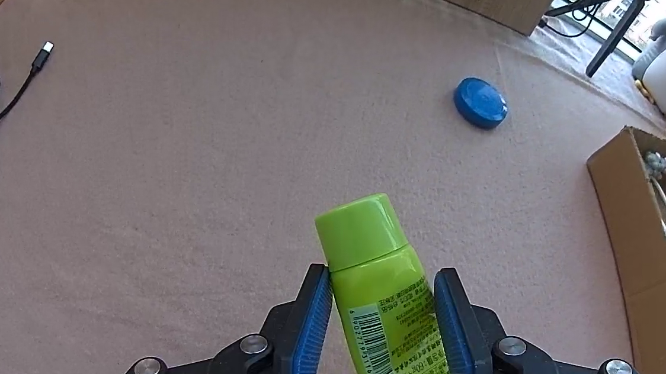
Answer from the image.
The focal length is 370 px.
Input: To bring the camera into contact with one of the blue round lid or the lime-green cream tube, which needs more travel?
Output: the blue round lid
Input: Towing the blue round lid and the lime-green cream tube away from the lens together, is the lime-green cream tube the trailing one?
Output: yes
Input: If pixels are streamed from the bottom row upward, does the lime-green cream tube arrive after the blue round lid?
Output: no
